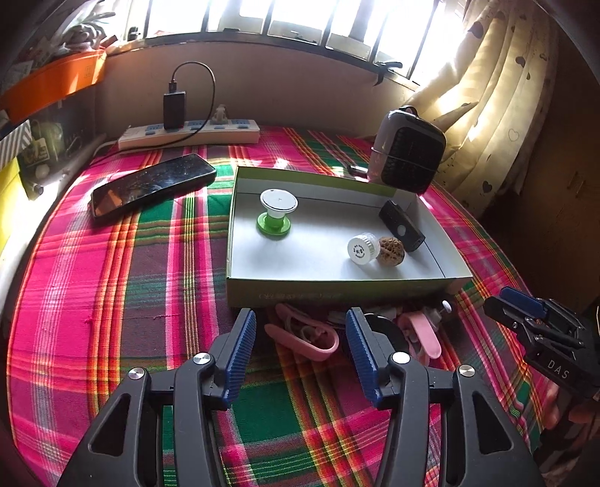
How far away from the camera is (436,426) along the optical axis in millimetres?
119

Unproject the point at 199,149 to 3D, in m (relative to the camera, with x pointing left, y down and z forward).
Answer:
(0.161, -0.169, 0.320)

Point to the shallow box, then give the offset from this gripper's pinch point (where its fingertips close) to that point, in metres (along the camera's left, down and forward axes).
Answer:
(337, 290), offset (-0.027, -0.010, 0.028)

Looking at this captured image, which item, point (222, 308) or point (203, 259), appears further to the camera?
point (203, 259)

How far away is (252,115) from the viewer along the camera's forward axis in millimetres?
461

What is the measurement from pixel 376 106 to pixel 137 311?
66.2cm

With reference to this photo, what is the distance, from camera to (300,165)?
0.34 metres

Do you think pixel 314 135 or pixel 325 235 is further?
pixel 314 135

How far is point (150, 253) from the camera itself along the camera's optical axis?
173 mm

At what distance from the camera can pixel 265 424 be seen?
111 mm

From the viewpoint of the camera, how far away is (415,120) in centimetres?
26.1

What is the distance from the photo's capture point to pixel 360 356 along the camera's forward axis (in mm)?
89

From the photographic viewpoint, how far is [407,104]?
1.515 ft

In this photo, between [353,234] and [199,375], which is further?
[353,234]

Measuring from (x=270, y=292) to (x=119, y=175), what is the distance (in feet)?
0.92

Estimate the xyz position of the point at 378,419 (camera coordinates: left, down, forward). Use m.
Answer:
(-0.054, 0.114, 0.122)

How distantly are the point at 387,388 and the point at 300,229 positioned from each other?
0.598 feet

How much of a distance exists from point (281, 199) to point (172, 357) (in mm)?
156

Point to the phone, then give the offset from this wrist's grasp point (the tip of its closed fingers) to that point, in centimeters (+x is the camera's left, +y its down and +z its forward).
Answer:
(153, 184), offset (16.8, -11.6, 8.9)
